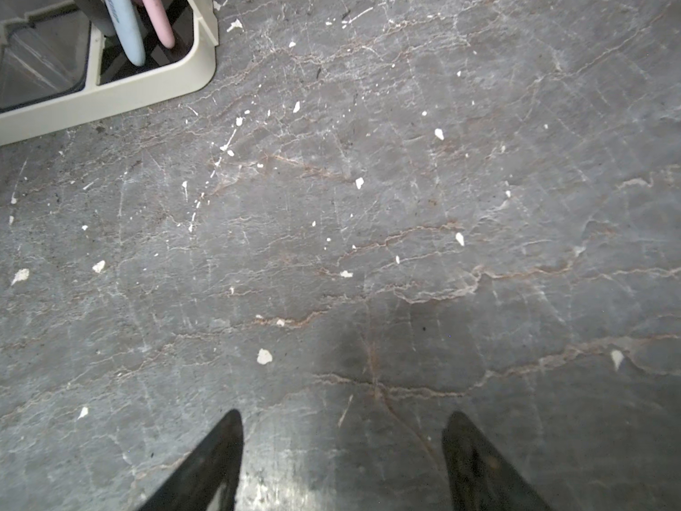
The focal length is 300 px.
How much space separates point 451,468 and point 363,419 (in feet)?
0.175

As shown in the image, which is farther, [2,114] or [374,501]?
[2,114]

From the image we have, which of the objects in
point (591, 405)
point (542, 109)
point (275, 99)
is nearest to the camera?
point (591, 405)

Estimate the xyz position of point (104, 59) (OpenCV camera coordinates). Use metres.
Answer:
(-0.150, -0.117, 0.195)

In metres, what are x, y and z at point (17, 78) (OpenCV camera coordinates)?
(-0.214, -0.110, 0.206)

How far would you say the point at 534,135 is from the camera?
154 mm

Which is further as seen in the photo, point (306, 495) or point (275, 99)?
point (275, 99)

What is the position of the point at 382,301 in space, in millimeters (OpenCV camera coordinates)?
(21, 21, 148)

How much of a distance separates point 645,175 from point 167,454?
0.856 ft

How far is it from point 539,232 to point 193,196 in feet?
0.612

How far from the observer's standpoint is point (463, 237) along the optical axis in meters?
0.149

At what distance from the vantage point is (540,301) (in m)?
0.136

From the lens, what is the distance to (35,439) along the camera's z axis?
16.1 centimetres

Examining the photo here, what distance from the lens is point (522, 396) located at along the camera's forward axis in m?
0.129

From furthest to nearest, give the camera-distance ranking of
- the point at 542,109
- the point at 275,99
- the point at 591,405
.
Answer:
the point at 275,99 → the point at 542,109 → the point at 591,405

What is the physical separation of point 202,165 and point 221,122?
0.029 meters

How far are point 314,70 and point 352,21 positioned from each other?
40 millimetres

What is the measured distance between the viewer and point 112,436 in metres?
0.154

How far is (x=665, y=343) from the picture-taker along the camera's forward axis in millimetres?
125

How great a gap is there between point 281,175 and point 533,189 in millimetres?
133

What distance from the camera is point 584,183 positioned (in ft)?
0.475

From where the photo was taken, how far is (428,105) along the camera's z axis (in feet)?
0.551

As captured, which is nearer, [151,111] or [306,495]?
[306,495]
